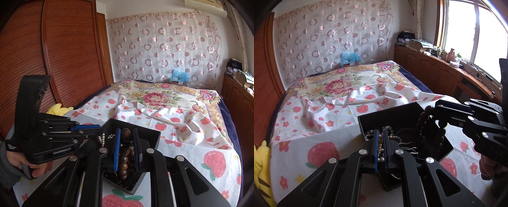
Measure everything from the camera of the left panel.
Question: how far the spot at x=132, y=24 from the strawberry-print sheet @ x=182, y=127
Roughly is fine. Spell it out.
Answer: Two hundred two centimetres.

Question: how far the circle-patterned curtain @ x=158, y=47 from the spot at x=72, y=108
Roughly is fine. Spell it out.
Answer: One hundred seventy-three centimetres.

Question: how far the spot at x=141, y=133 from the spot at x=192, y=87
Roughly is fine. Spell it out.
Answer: One hundred eighty-seven centimetres.

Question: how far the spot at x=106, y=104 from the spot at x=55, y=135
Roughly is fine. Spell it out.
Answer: Eighty centimetres.

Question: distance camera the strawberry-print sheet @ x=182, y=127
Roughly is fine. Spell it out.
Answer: Fifty-three centimetres.

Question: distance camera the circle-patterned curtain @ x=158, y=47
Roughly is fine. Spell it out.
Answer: One hundred fifty-two centimetres.

